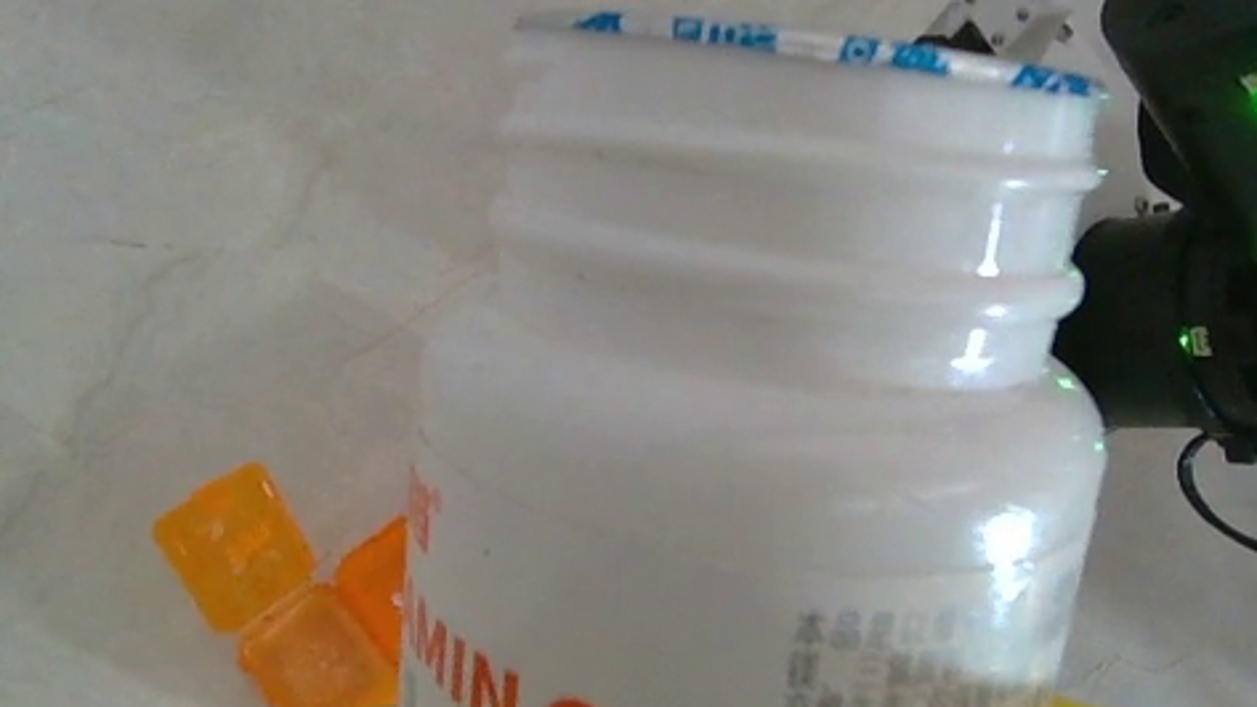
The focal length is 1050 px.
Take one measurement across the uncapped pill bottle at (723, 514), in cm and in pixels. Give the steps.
Real size ≈ 4.3 cm
Edges: (413, 490), (1089, 544)
Size in the image = sqrt((1089 - 413)^2 + (544 - 490)^2) = 678 px
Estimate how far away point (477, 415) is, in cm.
6.2
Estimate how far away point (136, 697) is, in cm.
26.1
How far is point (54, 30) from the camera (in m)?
0.338
